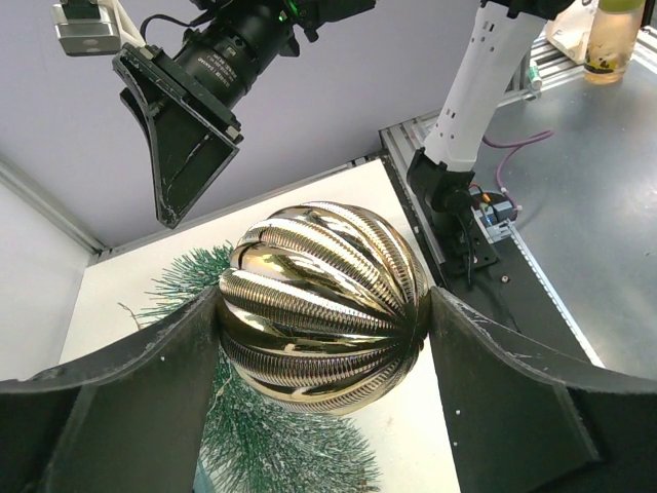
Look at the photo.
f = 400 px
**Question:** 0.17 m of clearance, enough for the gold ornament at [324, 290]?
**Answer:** Yep.

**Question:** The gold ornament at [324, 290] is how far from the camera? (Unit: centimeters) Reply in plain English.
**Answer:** From the lens, the gold ornament at [324, 290] is about 12.2 cm away.

